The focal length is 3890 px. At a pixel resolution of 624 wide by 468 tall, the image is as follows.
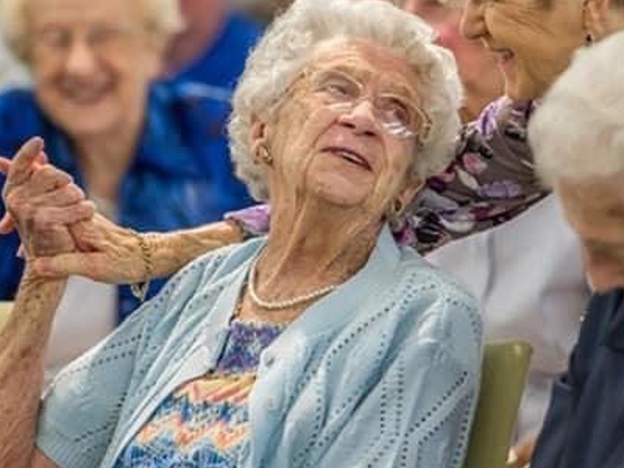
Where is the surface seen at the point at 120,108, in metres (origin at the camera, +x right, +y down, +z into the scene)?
(-0.40, -0.26, 8.17)

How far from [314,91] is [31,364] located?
54 centimetres

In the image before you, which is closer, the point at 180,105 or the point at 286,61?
the point at 286,61

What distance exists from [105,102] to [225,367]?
9.69 ft

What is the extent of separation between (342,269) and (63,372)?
0.52m

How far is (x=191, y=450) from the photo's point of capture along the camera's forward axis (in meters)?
5.10

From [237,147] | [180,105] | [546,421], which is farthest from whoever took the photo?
[180,105]

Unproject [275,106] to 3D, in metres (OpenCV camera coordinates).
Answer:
(-0.05, -0.18, 5.48)

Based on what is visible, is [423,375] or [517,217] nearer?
[423,375]

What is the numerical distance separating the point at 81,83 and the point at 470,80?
178 cm

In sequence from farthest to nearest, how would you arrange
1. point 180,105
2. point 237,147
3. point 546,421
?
point 180,105
point 237,147
point 546,421

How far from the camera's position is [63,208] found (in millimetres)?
5369

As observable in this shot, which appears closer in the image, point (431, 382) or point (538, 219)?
point (431, 382)

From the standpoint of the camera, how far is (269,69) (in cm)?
554

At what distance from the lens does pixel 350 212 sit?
17.3ft

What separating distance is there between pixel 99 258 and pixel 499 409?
0.70m

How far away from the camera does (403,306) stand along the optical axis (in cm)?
504

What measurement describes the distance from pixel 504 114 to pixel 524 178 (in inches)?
4.3

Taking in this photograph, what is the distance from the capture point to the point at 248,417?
502 centimetres

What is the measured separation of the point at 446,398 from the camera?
4.92 m

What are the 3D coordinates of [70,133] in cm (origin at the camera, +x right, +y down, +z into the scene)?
(-50, -21, 813)

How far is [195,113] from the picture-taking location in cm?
833

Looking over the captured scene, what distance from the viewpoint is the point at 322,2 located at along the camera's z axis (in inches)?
218
